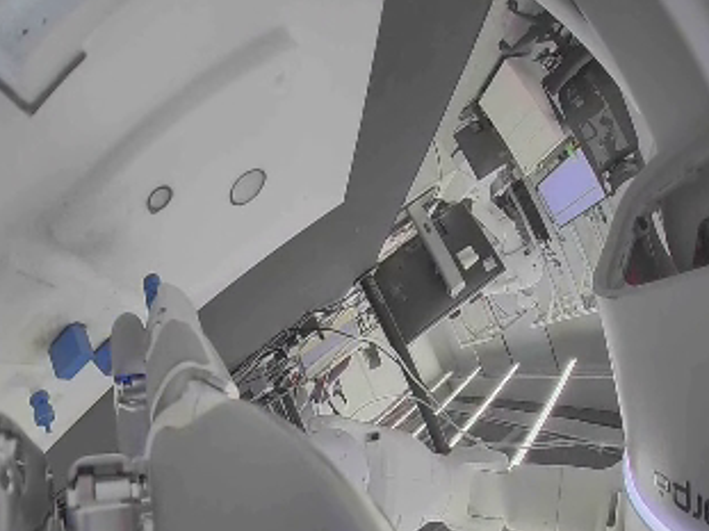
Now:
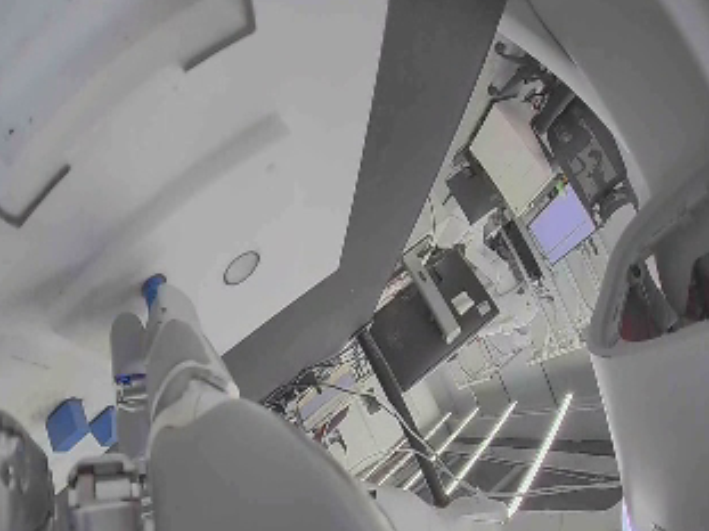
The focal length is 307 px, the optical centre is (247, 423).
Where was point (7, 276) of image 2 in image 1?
[15, 182]
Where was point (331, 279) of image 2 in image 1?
[337, 212]
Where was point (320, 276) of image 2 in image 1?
[326, 208]
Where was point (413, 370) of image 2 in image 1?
[416, 322]
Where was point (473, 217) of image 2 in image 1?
[480, 173]
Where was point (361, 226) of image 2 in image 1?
[367, 158]
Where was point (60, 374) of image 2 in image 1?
[65, 294]
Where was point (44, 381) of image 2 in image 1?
[48, 302]
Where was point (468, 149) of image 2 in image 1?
[477, 103]
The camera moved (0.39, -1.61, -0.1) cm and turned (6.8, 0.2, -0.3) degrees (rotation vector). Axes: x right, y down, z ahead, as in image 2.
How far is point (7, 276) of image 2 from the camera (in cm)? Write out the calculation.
Match in image 1: (15, 182)
Lens distortion: too large to triangulate
Depth by eye ≈ 8.1 cm
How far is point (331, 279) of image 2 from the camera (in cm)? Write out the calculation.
Match in image 1: (337, 212)
Lens distortion: too large to triangulate
Depth by eye ≈ 27.0 cm
